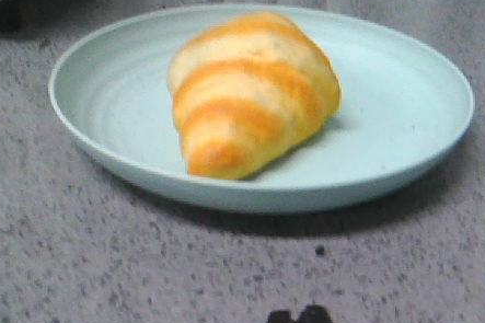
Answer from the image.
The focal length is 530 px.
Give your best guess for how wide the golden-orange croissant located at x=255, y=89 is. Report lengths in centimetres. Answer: That'd be about 7.9 cm.
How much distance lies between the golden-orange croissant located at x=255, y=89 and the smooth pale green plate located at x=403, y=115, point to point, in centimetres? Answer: Estimated: 9.6 cm.
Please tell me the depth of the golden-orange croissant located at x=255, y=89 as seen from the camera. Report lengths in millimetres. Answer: Around 233 mm.
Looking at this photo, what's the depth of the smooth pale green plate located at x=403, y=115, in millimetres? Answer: About 292 mm.
